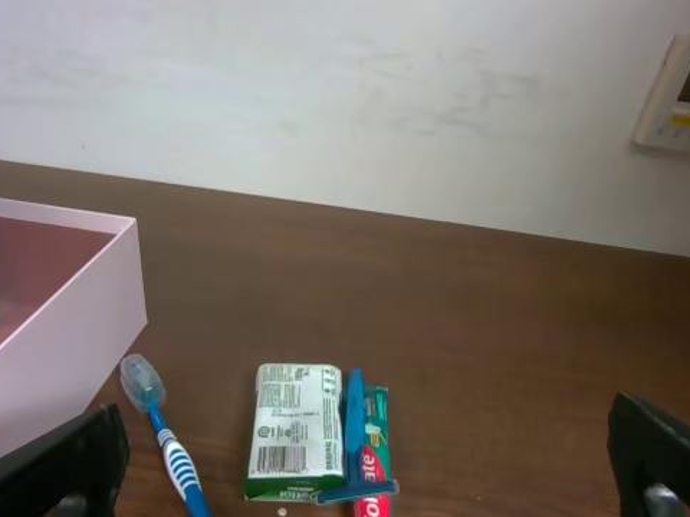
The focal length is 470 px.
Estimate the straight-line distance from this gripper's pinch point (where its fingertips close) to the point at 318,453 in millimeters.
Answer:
171

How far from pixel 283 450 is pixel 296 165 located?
1.384ft

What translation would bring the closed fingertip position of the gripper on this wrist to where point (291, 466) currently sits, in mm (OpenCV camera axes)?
(-29, 73, 147)

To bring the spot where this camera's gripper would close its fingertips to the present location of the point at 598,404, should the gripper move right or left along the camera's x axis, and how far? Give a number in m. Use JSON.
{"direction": "right", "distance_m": 0.196}

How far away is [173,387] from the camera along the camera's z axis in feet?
1.042

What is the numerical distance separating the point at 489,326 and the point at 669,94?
1.189ft

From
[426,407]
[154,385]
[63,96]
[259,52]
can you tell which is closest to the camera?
[154,385]

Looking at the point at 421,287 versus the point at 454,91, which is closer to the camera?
the point at 421,287

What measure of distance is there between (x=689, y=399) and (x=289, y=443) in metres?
0.335

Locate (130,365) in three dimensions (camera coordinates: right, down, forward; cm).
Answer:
(-13.7, 6.9, 29.9)

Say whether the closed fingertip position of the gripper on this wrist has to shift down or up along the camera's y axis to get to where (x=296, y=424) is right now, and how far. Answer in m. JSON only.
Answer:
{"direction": "down", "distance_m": 0.060}

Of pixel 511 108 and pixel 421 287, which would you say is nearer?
pixel 421 287

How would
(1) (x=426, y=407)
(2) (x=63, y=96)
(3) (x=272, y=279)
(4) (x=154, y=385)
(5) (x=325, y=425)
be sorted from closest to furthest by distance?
1. (5) (x=325, y=425)
2. (4) (x=154, y=385)
3. (1) (x=426, y=407)
4. (3) (x=272, y=279)
5. (2) (x=63, y=96)

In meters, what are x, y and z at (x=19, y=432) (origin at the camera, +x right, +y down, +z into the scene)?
(-0.162, 0.087, 0.232)

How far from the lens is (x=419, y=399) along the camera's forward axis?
0.338 meters

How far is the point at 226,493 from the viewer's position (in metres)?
0.256

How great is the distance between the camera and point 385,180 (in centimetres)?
60.9

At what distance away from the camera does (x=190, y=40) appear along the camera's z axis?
0.538 metres

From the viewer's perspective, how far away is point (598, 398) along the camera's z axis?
0.363 m

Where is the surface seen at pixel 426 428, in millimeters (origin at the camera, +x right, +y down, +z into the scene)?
(55, 115, 314)

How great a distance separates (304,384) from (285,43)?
408mm

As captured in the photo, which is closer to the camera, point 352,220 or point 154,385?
point 154,385

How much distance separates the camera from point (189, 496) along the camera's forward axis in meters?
0.240

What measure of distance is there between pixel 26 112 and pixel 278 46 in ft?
1.108

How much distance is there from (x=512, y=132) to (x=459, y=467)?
421 millimetres

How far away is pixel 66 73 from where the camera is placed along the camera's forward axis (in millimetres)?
564

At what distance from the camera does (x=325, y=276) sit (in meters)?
0.470
